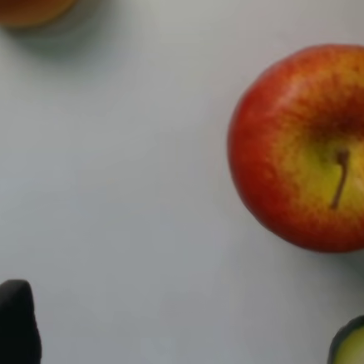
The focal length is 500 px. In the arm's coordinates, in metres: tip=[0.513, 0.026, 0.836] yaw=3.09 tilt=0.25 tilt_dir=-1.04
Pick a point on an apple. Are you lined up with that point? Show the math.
Apple: at (338, 149)
Where the gripper would land: (248, 219)
Gap right in the picture ≈ 0.030 m
Gap up in the picture ≈ 0.027 m
Picture right, in the arm's axes = (cos(yaw), sin(yaw)) = (cos(3.09), sin(3.09)) = (-0.999, 0.052)
Picture up, in the arm's axes = (-sin(yaw), cos(yaw)) = (-0.052, -0.999)
Move = gap right * picture right + gap up * picture up = 0.030 * (-0.999, 0.052) + 0.027 * (-0.052, -0.999) = (-0.031, -0.025) m
Goal = tip + move = (0.513, 0.026) + (-0.031, -0.025) = (0.482, 0.001) m
Distance to move = sqrt((-0.031)^2 + (-0.025)^2) = 0.040 m
Lined up (within 0.02 m)? 0.040 >= 0.02, so no
